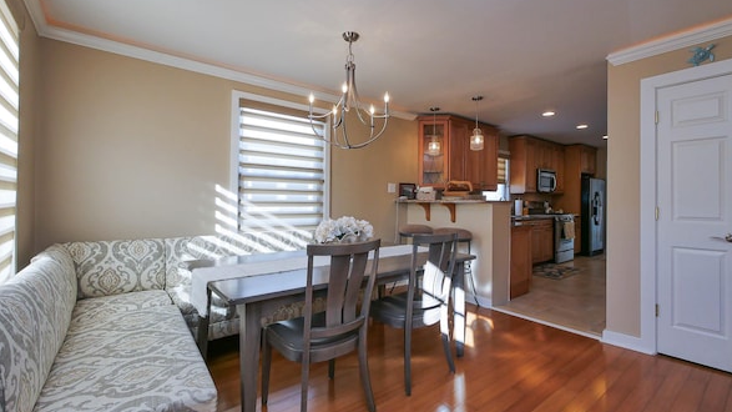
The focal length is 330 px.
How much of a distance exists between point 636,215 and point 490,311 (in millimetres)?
1629

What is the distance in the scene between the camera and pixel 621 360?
2410 mm

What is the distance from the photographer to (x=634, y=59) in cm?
258

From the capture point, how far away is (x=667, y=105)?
244cm

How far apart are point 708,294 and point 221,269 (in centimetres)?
335

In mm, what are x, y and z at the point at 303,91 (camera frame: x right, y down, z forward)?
(-666, -1228, 3589)

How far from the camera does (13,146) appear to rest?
190 cm

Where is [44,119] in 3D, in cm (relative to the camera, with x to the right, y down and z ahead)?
(-229, -62, 242)

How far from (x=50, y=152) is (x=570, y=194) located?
802 cm

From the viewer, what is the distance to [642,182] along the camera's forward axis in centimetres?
254

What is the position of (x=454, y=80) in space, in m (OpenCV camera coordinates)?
(0.90, -1.27, 3.33)

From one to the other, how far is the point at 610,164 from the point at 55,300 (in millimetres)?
3770

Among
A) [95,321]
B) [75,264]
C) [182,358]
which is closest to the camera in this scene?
[182,358]

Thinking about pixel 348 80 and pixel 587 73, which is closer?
pixel 348 80

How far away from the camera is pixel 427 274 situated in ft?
7.42

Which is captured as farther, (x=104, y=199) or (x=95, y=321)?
(x=104, y=199)

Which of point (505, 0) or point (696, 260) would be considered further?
point (696, 260)

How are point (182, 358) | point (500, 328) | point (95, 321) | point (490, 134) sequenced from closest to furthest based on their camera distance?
1. point (182, 358)
2. point (95, 321)
3. point (500, 328)
4. point (490, 134)

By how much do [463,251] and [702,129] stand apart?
7.67 feet

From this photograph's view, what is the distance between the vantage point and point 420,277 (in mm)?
2898

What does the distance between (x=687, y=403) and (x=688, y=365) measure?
638 millimetres

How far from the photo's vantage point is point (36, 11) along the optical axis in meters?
2.17

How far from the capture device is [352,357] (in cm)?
248
